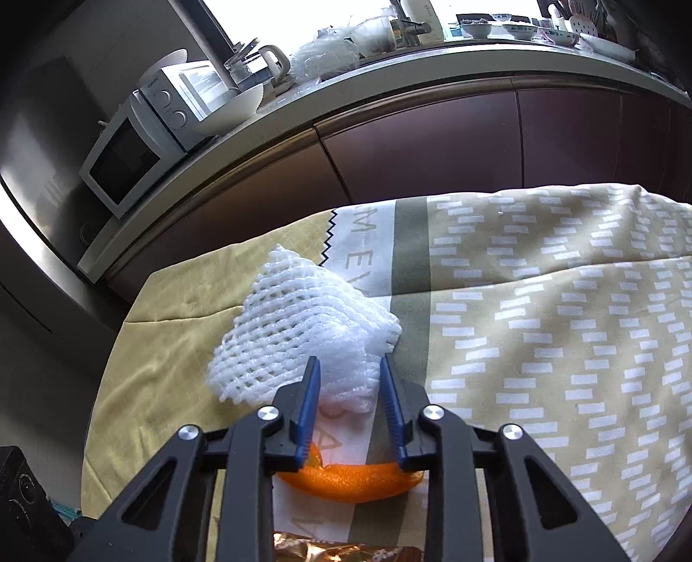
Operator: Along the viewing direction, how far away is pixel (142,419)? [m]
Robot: Around 0.174 metres.
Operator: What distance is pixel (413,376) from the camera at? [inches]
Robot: The camera is 4.7 inches from pixel (413,376).
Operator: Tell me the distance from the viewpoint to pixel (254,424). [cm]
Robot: About 7.0 centimetres.
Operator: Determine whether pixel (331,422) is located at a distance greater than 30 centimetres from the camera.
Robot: No
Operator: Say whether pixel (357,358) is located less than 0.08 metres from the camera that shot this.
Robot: No
